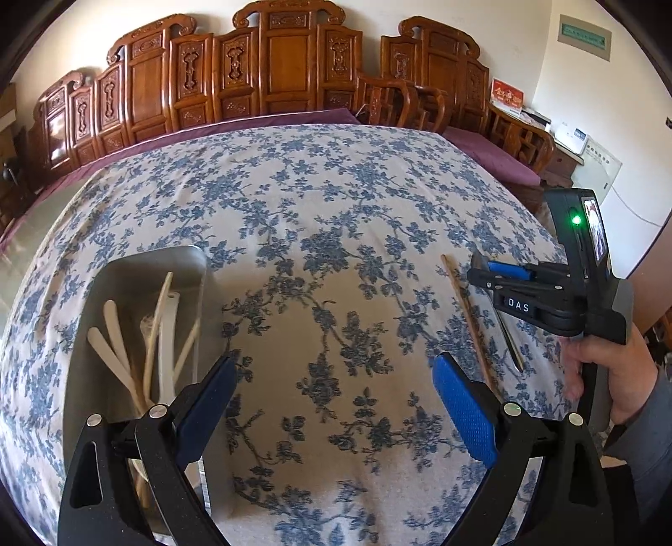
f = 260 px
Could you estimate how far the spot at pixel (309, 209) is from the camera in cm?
Approximately 31.7 centimeters.
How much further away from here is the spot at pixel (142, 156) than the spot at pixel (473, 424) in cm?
The spot at pixel (142, 156) sits 37.8 centimeters further back.
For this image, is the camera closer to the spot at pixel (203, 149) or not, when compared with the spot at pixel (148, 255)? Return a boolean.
false
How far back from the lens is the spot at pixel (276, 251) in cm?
About 26.5 centimeters.
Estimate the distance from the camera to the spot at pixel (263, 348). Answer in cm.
It's roughly 19.7 centimeters from the lens.
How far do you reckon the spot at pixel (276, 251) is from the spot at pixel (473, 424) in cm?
Around 23.8 centimeters, point to point.
